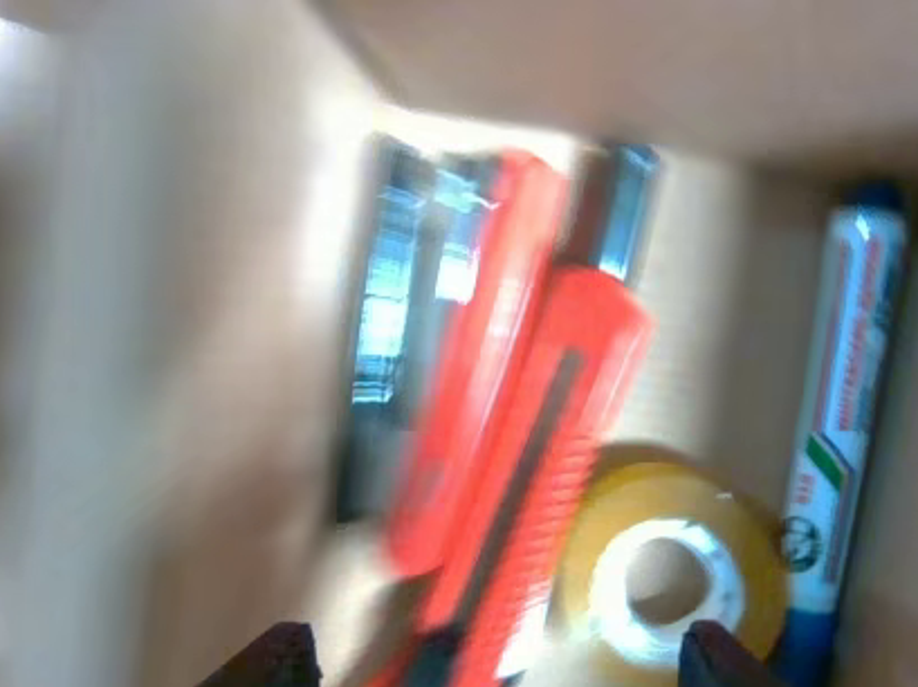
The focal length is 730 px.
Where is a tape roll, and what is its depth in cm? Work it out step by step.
Position in the image: (652, 504)
Edge pixels: (571, 535), (776, 638)
Size in the image = √((776 - 571)² + (638 - 535)²) = 229 px
Real size ≈ 5.5 cm
Distance from the camera = focal length × real size / size in the image = 730 × 5.5 / 229 = 17.5 cm
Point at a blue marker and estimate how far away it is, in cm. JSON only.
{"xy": [863, 270], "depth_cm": 17.1}
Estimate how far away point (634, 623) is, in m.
0.19
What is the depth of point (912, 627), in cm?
15.2
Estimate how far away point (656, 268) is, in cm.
18.8
